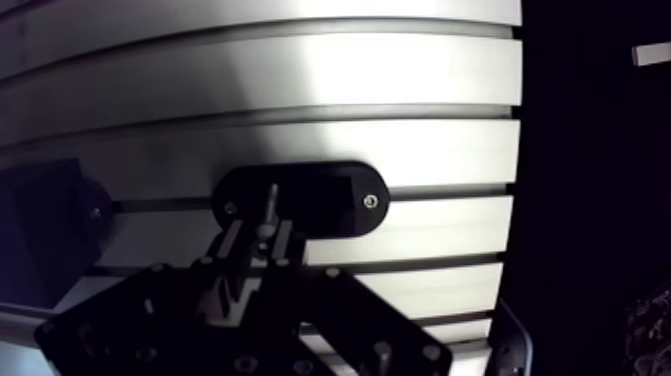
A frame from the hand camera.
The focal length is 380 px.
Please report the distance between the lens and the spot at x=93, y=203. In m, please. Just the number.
0.218

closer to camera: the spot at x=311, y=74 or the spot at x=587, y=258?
spot at x=311, y=74

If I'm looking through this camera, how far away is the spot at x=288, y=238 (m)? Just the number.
0.159

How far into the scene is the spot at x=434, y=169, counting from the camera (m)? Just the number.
0.224

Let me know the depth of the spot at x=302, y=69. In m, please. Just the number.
0.203

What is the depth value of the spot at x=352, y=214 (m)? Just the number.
0.214

